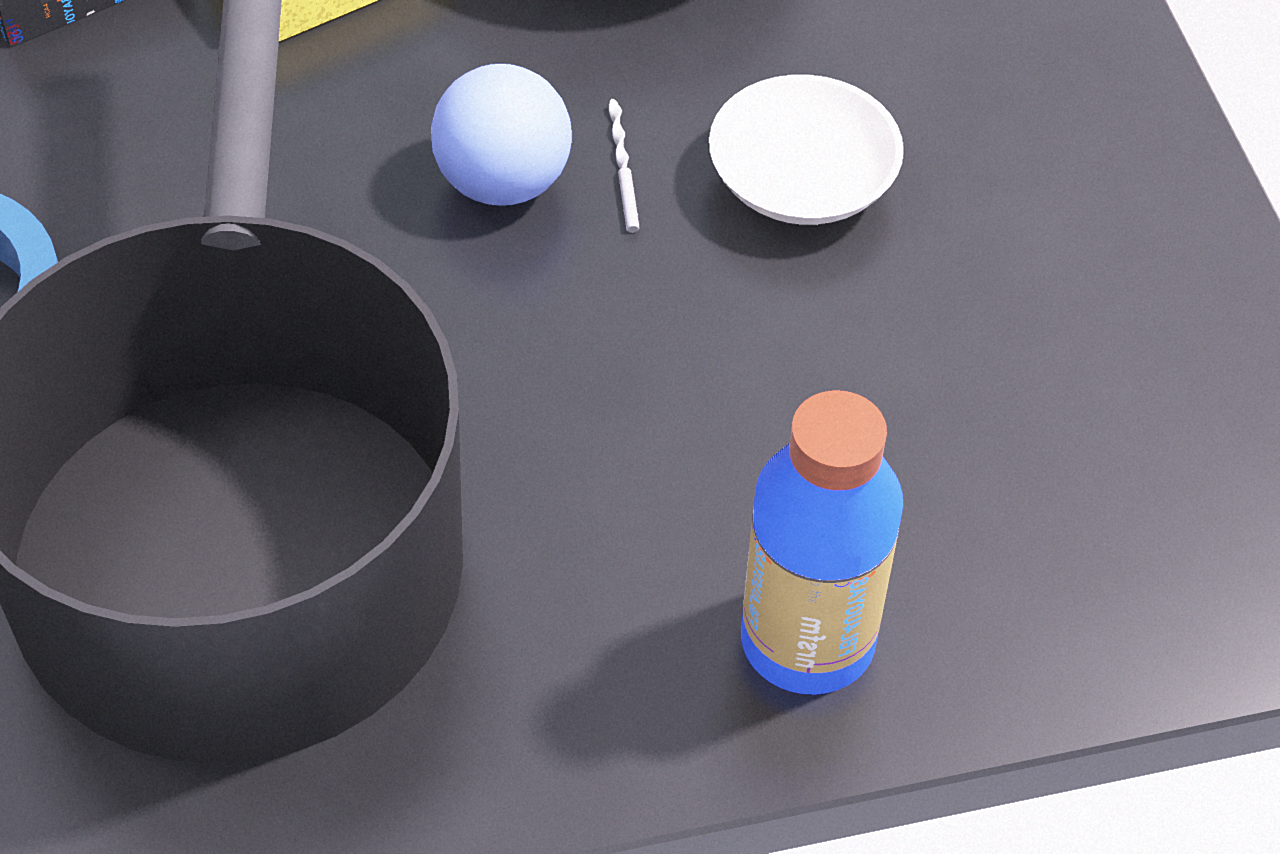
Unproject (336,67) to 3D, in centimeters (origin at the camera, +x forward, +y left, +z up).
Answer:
(100.5, 13.1, 15.5)

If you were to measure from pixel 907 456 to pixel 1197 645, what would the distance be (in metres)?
0.129

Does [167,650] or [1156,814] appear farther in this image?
[1156,814]

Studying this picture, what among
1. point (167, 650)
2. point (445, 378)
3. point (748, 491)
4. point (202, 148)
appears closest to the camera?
point (167, 650)

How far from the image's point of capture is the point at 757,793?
0.804 metres

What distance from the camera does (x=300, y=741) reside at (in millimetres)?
805

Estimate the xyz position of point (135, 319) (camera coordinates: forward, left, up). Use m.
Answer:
(0.854, 0.184, 0.039)

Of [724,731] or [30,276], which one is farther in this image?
[30,276]

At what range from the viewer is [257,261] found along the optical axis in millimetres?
843

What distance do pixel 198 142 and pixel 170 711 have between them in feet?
0.967

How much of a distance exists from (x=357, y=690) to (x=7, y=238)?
0.824ft

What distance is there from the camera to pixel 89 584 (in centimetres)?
84.4

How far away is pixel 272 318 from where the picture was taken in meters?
0.867

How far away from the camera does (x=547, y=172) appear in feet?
3.059

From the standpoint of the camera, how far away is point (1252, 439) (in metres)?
0.897

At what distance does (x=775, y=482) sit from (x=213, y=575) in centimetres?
22.0

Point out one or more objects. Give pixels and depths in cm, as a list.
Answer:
- ball (501, 134): 91.7 cm
- bowl (806, 148): 97.7 cm

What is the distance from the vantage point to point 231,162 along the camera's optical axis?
839mm
